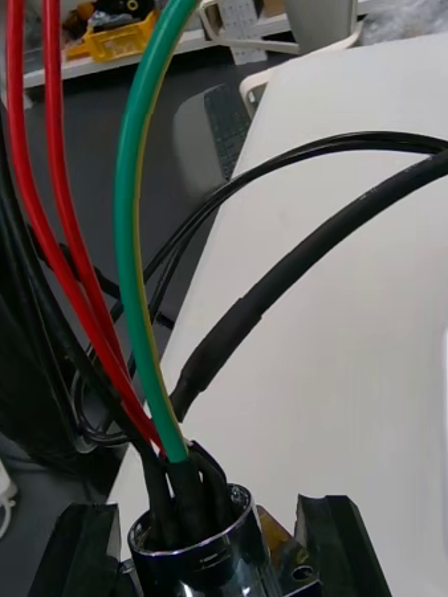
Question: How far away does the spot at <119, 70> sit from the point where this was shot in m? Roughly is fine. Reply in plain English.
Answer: In this image, the depth of the spot at <119, 70> is roughly 3.1 m.

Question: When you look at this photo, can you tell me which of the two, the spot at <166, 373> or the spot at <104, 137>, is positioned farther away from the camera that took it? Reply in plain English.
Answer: Of the spot at <166, 373> and the spot at <104, 137>, the one with the larger depth is the spot at <104, 137>.

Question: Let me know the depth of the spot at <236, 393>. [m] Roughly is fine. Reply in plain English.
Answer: The z-distance from the camera to the spot at <236, 393> is 0.4 m.

